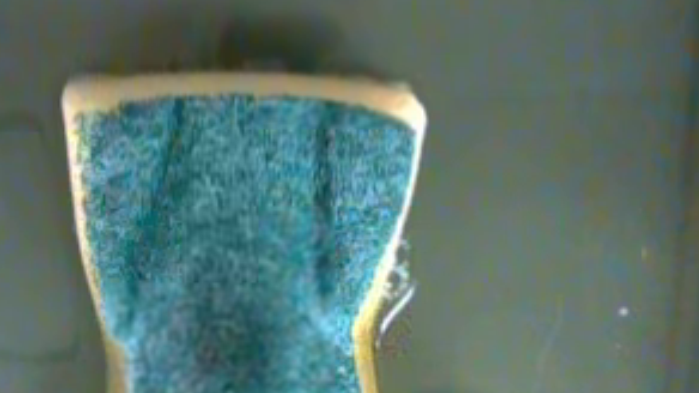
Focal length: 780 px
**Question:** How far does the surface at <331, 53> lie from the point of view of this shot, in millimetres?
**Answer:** 135 mm

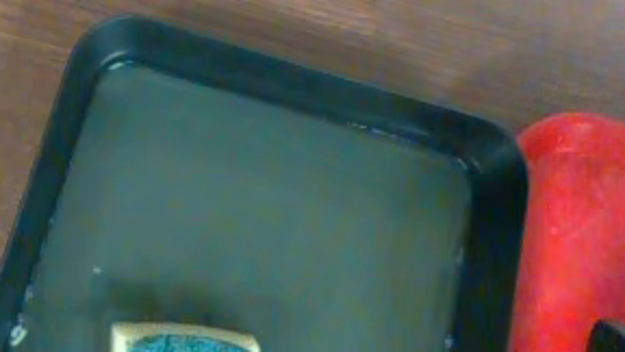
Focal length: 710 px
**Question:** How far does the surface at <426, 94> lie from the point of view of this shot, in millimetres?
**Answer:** 336 mm

